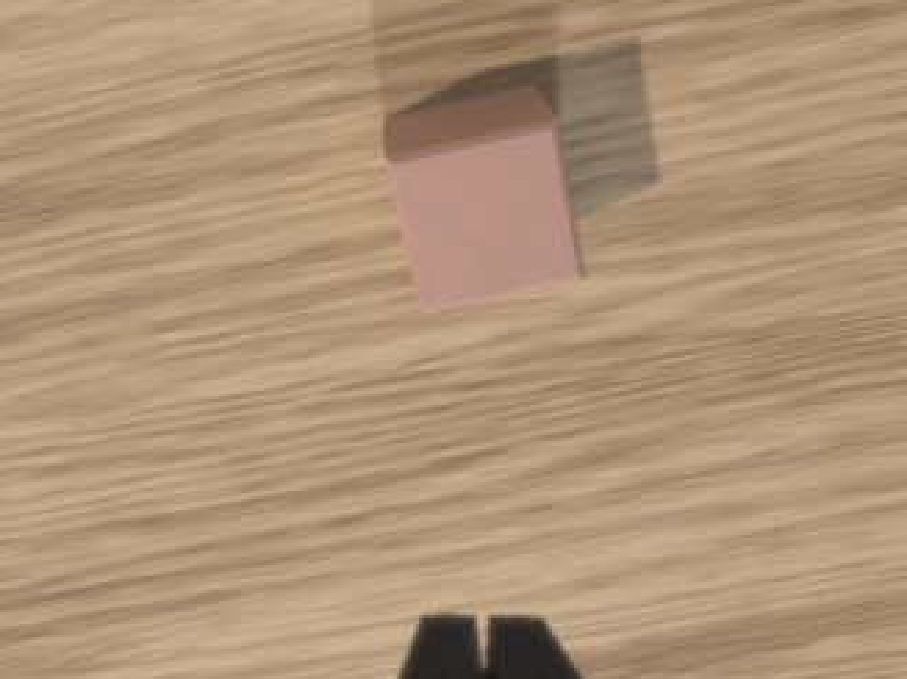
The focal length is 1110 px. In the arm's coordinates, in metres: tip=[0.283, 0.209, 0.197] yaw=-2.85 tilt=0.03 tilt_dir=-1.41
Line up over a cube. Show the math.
Cube: at (484, 198)
Spot straight below the gripper: (421, 223)
Error right in the image ≈ 0.011 m
Error up in the image ≈ 0.005 m
Image right, in the arm's axes = (cos(yaw), sin(yaw)) = (cos(-2.85), sin(-2.85)) = (-0.958, -0.287)
Image up, in the arm's axes = (-sin(yaw), cos(yaw)) = (0.287, -0.958)
Move = error right × image right + error up × image up = 0.011 × (-0.958, -0.287) + 0.005 × (0.287, -0.958) = (-0.009, -0.008) m
Target = tip + move = (0.283, 0.209) + (-0.009, -0.008) = (0.274, 0.201) m
Length of the move = √((-0.009)² + (-0.008)²) = 0.012 m
Lined up already (within 0.02 m)? 0.012 < 0.02, so yes
